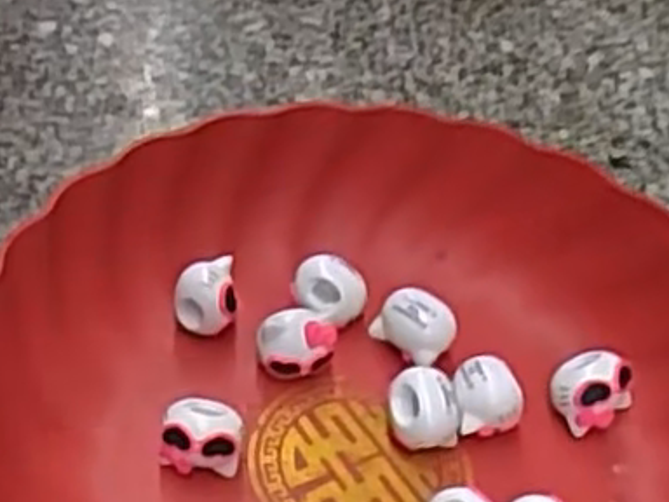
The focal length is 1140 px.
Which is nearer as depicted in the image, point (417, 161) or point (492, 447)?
point (492, 447)

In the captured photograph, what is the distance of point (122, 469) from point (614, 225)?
0.613ft

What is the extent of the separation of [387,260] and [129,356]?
0.358ft

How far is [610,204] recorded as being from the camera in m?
0.41

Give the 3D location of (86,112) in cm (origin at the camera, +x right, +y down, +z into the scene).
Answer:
(-10.5, -5.9, 48.4)

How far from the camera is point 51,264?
364 millimetres

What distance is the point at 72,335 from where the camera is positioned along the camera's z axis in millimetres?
366

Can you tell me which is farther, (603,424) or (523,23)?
(523,23)

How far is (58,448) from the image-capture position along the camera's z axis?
34.3 centimetres

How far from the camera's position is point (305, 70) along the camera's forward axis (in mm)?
523

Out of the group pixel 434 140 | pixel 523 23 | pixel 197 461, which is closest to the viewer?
pixel 197 461

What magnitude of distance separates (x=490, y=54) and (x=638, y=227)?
166 mm

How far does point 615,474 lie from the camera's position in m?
0.38

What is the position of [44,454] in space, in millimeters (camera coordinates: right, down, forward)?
(-88, 62, 337)

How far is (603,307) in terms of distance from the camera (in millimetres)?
411

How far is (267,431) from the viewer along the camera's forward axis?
1.214ft

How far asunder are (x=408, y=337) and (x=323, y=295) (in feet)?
0.11

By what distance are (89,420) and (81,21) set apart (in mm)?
241

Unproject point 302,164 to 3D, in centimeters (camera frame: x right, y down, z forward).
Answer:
(-1.2, -3.1, 42.6)

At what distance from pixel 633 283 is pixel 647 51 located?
191mm

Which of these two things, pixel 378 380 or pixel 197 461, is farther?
pixel 378 380

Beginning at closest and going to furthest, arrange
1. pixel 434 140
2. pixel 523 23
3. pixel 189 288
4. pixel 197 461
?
1. pixel 197 461
2. pixel 189 288
3. pixel 434 140
4. pixel 523 23

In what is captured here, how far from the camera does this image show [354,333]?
403 mm
